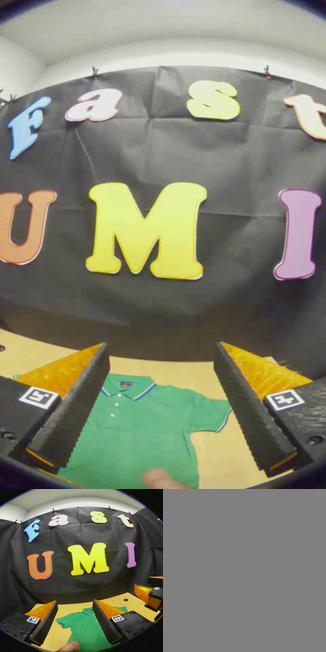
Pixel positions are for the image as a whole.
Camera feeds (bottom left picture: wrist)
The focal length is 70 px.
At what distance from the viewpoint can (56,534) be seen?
604 millimetres

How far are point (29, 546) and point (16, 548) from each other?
18.0 cm

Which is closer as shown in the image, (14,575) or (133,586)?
(14,575)

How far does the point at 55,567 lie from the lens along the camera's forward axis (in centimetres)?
61.0

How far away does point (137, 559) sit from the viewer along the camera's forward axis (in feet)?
2.14

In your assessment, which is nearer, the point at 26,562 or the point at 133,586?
the point at 26,562

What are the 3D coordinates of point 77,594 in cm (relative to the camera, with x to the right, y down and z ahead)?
(-3.6, 25.7, 63.2)

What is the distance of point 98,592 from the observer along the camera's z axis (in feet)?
2.15

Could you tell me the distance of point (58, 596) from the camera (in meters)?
0.61

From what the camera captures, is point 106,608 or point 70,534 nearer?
point 106,608

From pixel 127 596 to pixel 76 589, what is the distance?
0.59 metres

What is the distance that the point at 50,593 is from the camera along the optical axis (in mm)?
604

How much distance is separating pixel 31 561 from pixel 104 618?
2.482 feet

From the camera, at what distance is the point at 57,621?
37.6 centimetres

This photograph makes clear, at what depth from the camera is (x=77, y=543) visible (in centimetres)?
61.8

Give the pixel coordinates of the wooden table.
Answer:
(58,636)

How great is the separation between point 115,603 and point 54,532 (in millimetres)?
1001

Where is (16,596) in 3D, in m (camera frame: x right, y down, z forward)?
(-0.743, 0.336, 0.522)
